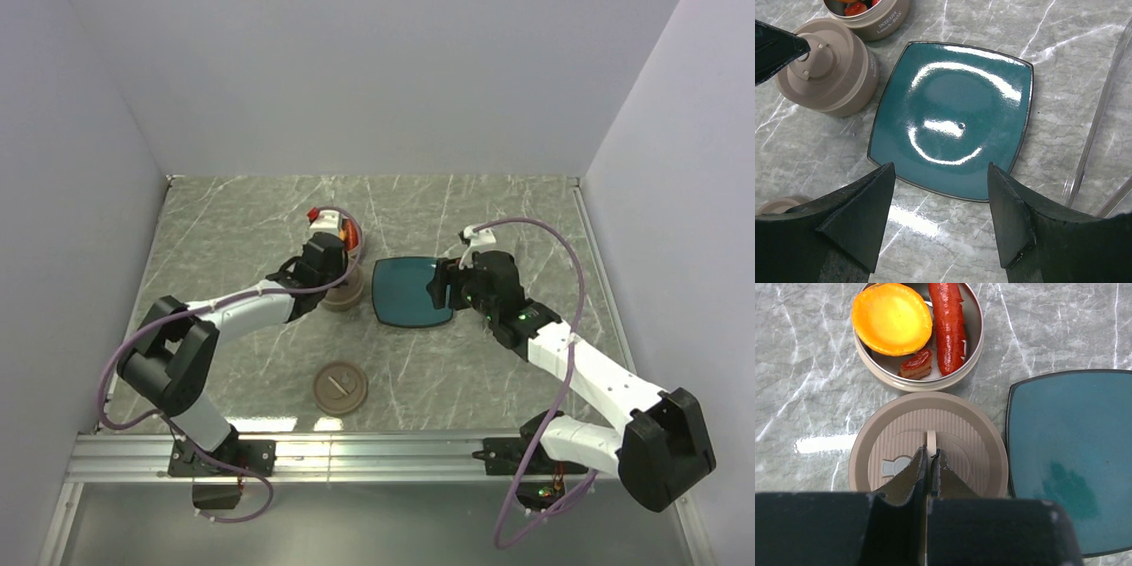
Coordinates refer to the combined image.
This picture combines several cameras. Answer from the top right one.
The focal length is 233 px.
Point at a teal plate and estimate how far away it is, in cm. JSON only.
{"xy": [949, 88], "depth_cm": 29.4}
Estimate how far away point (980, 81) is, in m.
0.29
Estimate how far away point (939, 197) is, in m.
0.29
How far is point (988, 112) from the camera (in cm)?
27.7
